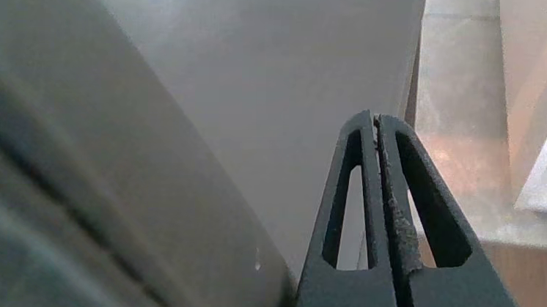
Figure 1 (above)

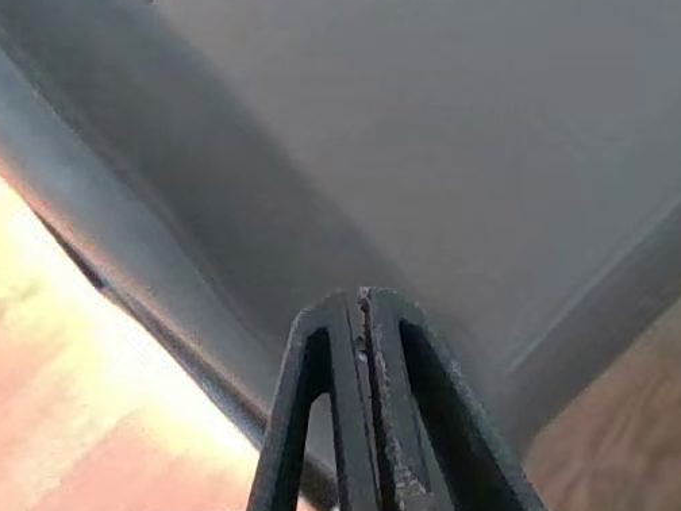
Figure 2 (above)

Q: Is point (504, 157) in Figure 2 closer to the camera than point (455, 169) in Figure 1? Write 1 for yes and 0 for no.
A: 1
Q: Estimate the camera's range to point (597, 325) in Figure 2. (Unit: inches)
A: 11
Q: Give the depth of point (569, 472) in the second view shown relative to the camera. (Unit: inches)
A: 34
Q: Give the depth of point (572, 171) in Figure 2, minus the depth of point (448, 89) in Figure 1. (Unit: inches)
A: -26
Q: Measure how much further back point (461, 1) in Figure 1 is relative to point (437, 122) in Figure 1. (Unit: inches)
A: 8
